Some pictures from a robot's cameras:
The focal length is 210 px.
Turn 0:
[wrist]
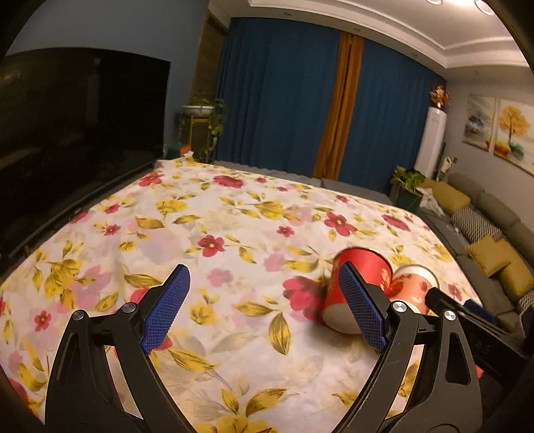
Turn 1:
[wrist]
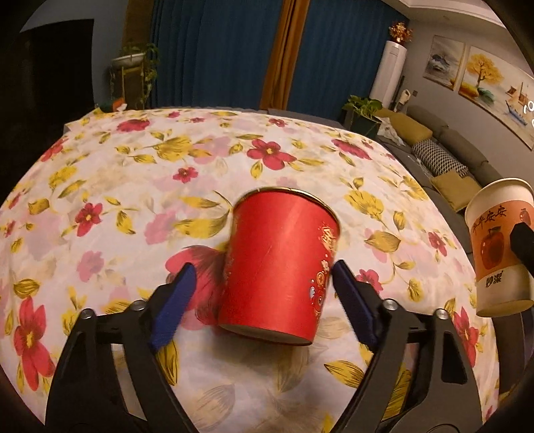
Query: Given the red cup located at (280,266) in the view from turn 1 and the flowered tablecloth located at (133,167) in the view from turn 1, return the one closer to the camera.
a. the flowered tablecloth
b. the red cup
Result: b
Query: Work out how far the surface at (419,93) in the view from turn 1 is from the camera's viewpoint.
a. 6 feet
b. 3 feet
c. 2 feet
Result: a
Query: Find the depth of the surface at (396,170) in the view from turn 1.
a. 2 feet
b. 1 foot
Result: b
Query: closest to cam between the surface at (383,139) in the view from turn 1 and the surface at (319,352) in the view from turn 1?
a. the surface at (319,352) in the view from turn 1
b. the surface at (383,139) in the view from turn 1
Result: a
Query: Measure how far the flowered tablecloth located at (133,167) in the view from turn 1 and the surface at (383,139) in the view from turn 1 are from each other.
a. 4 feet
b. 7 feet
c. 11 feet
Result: b
